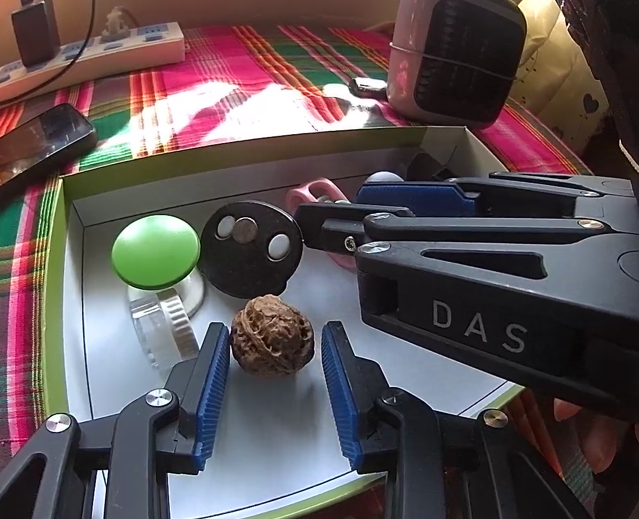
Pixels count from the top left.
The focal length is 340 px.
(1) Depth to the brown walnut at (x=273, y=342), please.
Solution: 10.6 centimeters
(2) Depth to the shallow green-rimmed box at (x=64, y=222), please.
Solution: 11.4 centimeters
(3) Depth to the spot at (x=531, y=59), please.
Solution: 52.4 centimeters
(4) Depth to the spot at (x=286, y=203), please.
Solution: 17.7 centimeters
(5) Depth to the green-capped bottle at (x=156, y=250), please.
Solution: 11.0 centimeters
